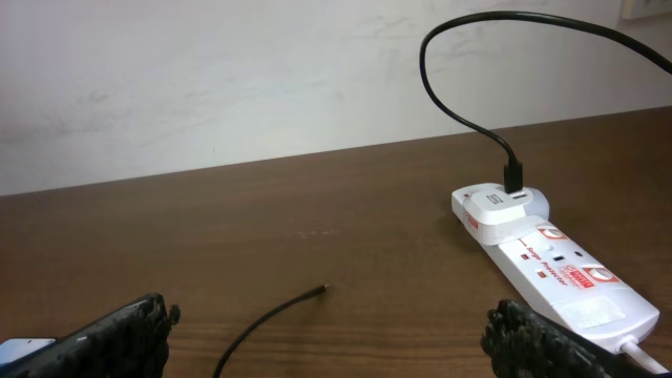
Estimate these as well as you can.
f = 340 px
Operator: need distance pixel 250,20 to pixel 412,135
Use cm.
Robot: 32.8 cm
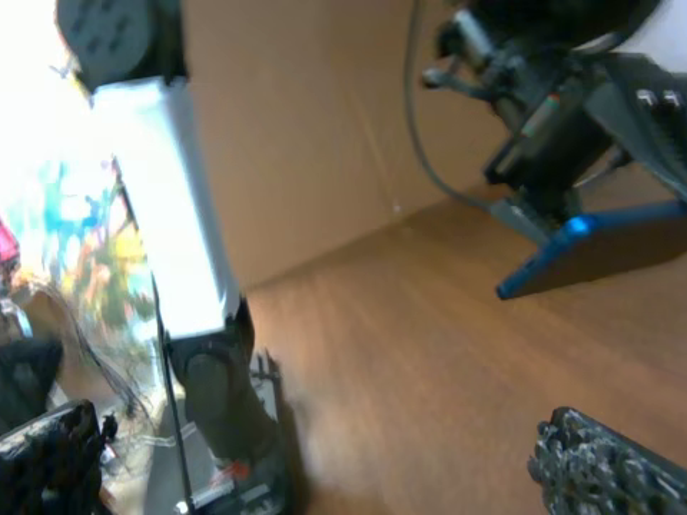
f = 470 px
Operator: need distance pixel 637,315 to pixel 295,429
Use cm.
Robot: 35.0 cm
